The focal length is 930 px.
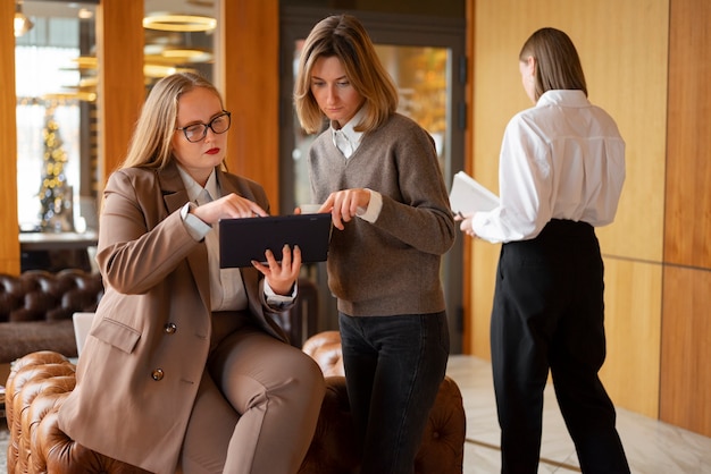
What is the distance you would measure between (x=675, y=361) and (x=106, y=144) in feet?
11.0

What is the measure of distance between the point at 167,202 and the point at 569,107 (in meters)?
1.47

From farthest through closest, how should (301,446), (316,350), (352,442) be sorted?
(316,350), (352,442), (301,446)

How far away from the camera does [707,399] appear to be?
4.41m

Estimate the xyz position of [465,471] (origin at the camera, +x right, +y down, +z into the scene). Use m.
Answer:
(0.46, 0.99, 3.92)

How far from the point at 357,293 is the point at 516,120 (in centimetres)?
104

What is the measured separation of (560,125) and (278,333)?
125 cm

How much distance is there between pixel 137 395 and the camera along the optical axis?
2.28 metres

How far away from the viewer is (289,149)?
19.2ft

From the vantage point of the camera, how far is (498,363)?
10.5 ft

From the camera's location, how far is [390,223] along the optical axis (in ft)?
7.43

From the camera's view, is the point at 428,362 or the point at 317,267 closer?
the point at 428,362

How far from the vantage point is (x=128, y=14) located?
17.7ft

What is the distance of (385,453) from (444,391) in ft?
1.80

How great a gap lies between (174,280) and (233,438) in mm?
439

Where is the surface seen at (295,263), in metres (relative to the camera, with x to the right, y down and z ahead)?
(-0.15, 0.07, 2.30)

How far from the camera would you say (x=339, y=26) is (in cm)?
238

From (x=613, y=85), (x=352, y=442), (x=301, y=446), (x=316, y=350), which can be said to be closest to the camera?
(x=301, y=446)

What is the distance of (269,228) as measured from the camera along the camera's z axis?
2180mm

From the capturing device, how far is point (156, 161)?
2469mm

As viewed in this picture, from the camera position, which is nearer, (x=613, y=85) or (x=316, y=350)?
(x=316, y=350)

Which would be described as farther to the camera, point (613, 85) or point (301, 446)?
point (613, 85)

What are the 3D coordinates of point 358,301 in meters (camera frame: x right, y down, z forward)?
(0.01, 0.17, 2.43)
